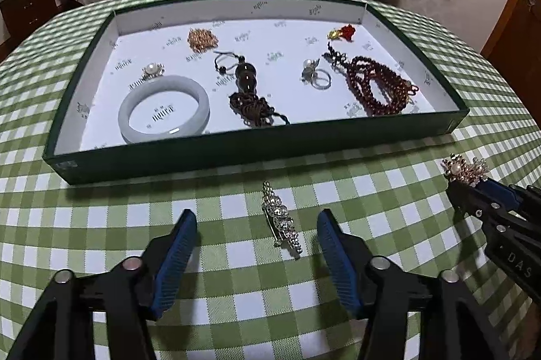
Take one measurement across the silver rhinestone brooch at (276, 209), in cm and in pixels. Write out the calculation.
Real size ≈ 4.4 cm
Edge pixels: (266, 181), (292, 255)
Apparent size = sqrt((292 - 266)^2 + (255 - 181)^2) = 78 px
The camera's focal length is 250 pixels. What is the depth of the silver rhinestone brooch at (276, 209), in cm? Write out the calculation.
Depth = focal length * real size / apparent size = 250 * 4.4 / 78 = 14.1 cm
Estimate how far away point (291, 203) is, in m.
0.144
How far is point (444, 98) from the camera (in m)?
0.192
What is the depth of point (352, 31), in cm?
25.8
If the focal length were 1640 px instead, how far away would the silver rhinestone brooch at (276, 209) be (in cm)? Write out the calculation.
Depth = focal length * real size / apparent size = 1640 * 4.4 / 78 = 92.5 cm
